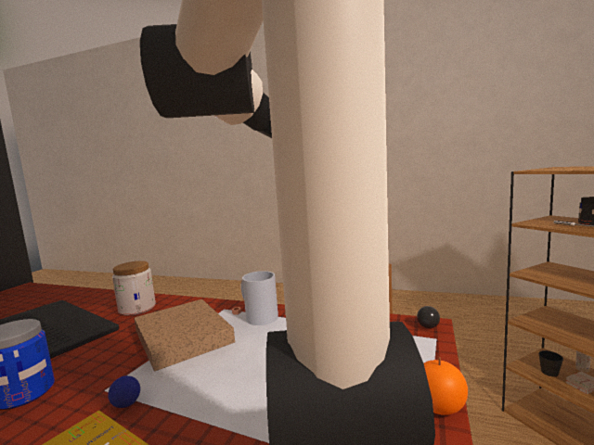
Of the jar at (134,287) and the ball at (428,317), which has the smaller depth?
The ball

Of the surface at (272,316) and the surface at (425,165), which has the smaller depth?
The surface at (272,316)

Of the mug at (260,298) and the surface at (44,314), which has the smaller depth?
The mug at (260,298)

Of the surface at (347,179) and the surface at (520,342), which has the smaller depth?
The surface at (347,179)

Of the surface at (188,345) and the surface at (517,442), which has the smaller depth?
The surface at (188,345)

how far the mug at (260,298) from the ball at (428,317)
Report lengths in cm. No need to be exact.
34 cm

